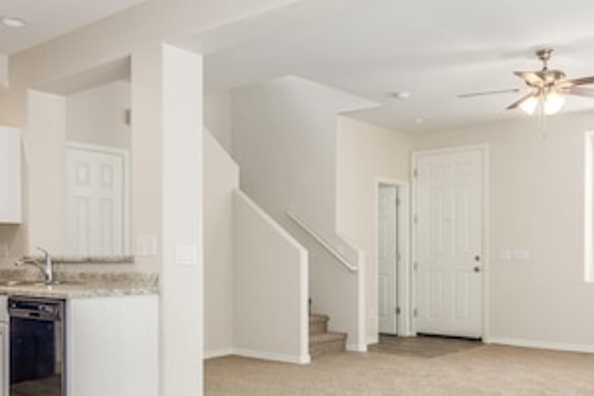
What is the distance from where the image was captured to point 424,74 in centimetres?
591

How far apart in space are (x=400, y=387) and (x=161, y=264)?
242cm

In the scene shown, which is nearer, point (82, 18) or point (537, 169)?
point (82, 18)

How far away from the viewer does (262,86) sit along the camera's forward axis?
809 centimetres

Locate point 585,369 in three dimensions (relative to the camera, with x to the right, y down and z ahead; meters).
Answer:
(2.70, 1.62, 6.14)

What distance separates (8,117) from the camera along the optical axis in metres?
5.27

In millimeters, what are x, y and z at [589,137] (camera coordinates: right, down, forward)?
(3216, -646, 7474)

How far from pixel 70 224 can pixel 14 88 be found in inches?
45.6

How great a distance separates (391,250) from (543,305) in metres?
2.00

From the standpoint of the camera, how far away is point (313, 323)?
726cm

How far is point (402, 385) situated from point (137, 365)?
2466 millimetres

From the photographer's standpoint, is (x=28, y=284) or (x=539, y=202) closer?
(x=28, y=284)

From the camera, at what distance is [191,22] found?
389 centimetres

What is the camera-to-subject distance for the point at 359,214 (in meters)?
7.85

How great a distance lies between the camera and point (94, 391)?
355 centimetres

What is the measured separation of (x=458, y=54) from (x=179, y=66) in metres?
2.35

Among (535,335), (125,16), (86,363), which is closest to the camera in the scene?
(86,363)

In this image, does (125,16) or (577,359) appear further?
(577,359)

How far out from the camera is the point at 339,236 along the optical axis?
7.44m

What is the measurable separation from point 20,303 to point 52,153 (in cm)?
182

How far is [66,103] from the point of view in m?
5.35

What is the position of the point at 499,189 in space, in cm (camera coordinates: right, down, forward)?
(244, -9, 806)

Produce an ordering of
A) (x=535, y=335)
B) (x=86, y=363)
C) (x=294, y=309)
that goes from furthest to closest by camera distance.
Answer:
(x=535, y=335) → (x=294, y=309) → (x=86, y=363)
